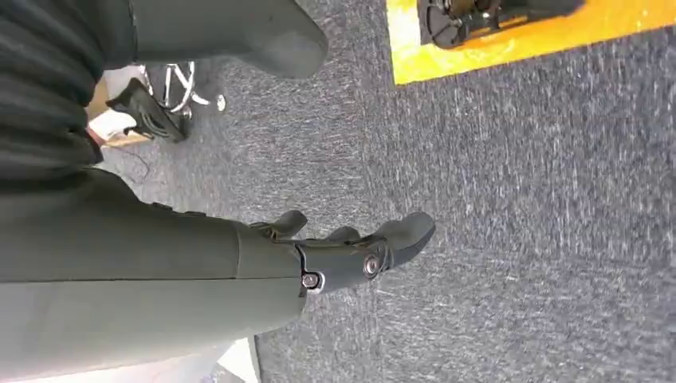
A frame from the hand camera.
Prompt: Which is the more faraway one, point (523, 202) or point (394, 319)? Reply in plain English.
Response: It's point (394, 319).

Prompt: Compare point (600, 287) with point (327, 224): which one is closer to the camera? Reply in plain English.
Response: Point (600, 287) is closer to the camera.

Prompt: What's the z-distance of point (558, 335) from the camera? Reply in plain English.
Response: Estimated at 53.8 cm.

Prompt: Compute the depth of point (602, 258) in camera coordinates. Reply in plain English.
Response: The depth is 48.1 cm.

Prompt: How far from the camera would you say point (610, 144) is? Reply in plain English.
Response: About 44.8 cm from the camera.

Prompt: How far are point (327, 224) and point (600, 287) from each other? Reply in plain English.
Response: Estimated: 51.7 cm.

